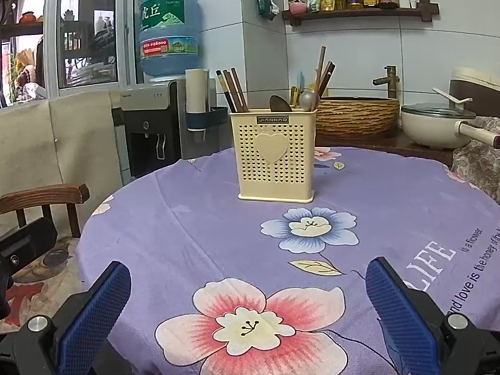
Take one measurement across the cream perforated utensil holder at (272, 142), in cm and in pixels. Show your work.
True size ≈ 13.3 cm
Opposite edges: (235, 154), (313, 156)
Size in pixels = √((313 − 235)² + (156 − 154)²) = 78 px
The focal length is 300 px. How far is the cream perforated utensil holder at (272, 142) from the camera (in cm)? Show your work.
Distance from the camera = focal length × true size / size in pixels = 300 × 13.3 / 78 = 51.2 cm
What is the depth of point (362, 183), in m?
0.56
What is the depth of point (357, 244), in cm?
34.5
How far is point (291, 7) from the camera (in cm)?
125.2
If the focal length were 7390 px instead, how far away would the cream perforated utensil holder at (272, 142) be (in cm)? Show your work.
Distance from the camera = focal length × true size / size in pixels = 7390 × 13.3 / 78 = 1260.1 cm
